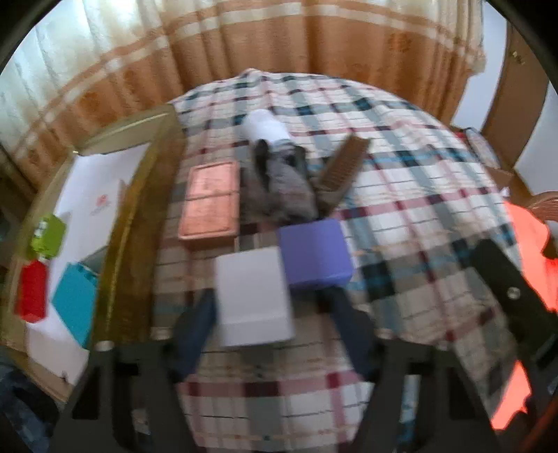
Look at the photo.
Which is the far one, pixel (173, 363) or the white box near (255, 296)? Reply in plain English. Seen from the camera, of pixel (173, 363) and the white box near (255, 296) the further one is the white box near (255, 296).
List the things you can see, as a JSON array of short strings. ["white block", "purple block", "orange-pink block", "crumpled grey item", "brown object", "white rounded object", "open box with a white interior", "green object", "red object", "teal object", "checked tablecloth", "curtain", "black gripper"]
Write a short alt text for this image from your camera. A robot's gripper reaches towards small blocks and other objects on a checked tablecloth, beside an open box.
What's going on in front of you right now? My black gripper is over a table with a checked cloth, close to a white block and a purple one, with a few other small objects behind them and an open box holding colourful items on the left.
